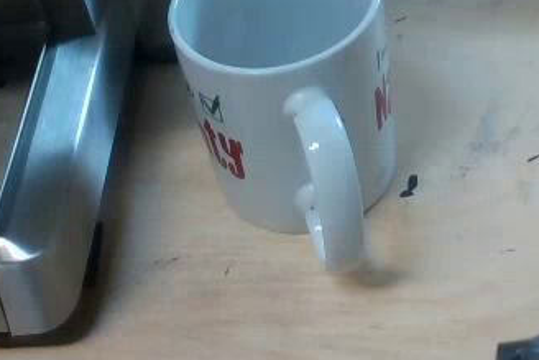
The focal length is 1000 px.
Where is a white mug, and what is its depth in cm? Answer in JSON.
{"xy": [281, 86], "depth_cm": 35.7}
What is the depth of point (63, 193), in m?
0.393
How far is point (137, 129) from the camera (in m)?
0.482
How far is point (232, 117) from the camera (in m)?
0.377
